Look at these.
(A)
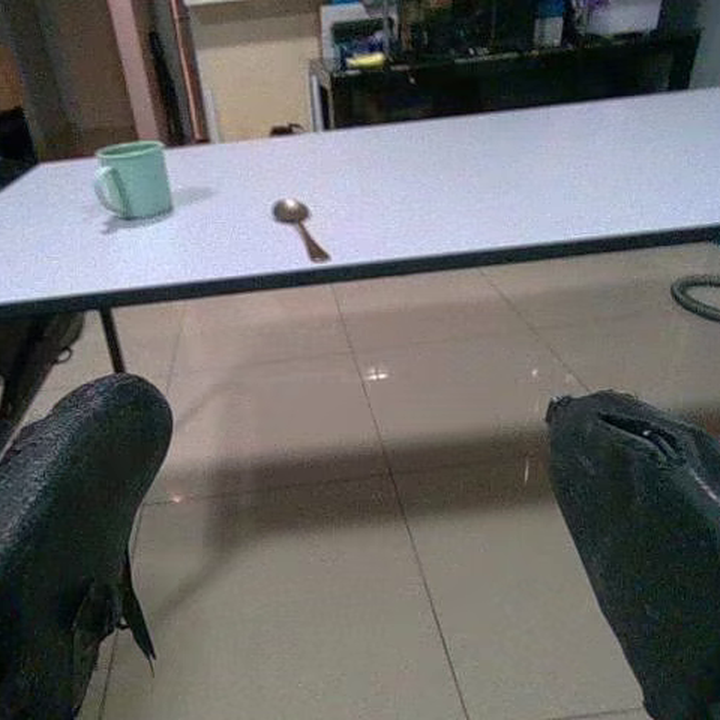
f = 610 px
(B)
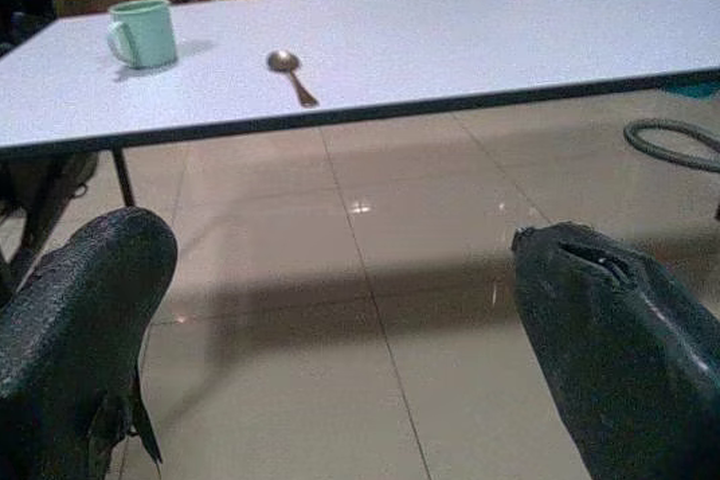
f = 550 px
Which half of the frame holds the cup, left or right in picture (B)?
left
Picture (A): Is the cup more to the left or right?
left
